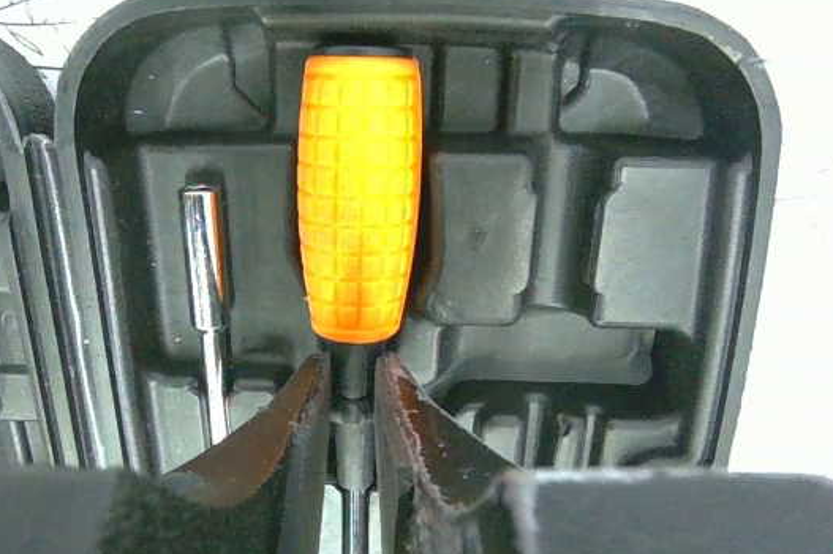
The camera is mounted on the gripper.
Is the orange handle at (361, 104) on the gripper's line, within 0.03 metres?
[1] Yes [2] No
[2]
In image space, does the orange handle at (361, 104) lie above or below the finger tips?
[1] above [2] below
[1]
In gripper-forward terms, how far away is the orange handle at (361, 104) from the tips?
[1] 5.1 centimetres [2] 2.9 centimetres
[2]
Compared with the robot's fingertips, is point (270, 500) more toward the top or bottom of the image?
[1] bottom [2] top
[1]
